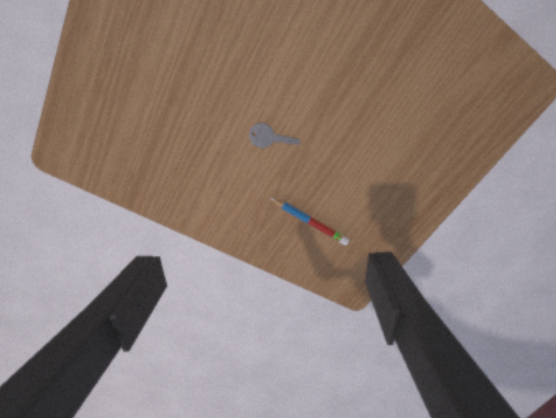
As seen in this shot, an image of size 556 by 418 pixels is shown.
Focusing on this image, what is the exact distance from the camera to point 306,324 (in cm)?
38.2

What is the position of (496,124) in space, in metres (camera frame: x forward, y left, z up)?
(0.250, -0.224, 0.088)

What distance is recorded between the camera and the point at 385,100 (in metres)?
0.245

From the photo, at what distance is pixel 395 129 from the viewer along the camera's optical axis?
10.11 inches

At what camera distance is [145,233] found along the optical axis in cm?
32.1

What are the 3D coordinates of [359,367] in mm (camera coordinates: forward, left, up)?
(423, -130, -245)

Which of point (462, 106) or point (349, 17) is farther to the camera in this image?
point (462, 106)

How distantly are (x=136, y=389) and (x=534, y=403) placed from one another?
680 millimetres

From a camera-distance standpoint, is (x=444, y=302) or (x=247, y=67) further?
(x=444, y=302)

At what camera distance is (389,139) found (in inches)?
10.28

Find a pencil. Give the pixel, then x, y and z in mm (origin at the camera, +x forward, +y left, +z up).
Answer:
(311,221), at (297, -40, -12)

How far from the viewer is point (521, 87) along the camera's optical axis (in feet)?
0.766

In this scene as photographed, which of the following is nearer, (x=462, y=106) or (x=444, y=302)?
(x=462, y=106)

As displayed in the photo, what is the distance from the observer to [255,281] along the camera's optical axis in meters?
0.350

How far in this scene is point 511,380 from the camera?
434mm

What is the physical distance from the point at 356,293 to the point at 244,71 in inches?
11.68

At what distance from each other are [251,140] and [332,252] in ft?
0.541

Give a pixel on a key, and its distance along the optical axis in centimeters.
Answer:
(267, 136), 26.2 centimeters

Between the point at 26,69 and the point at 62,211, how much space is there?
0.142 metres
